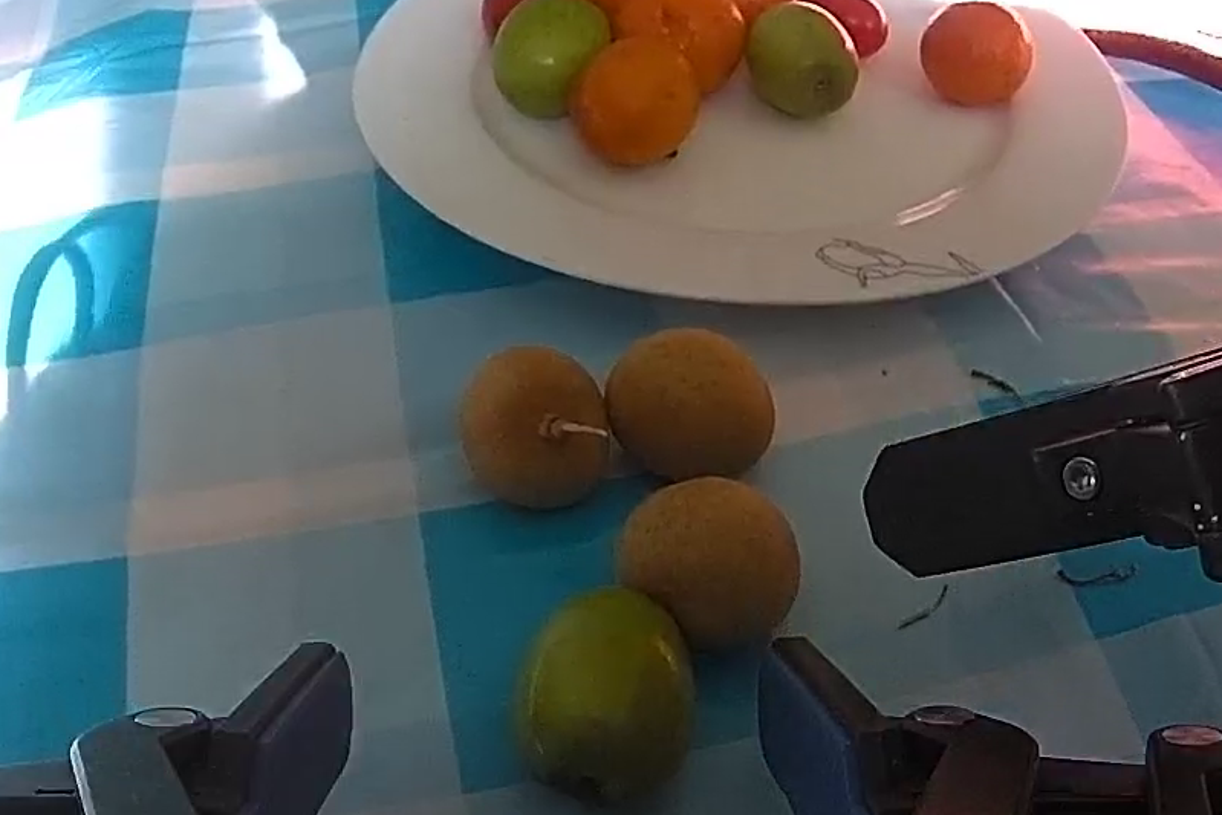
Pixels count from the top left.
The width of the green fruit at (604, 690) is 2.7 centimeters.
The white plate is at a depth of 26.4 centimeters.
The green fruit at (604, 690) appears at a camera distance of 16.1 centimeters.
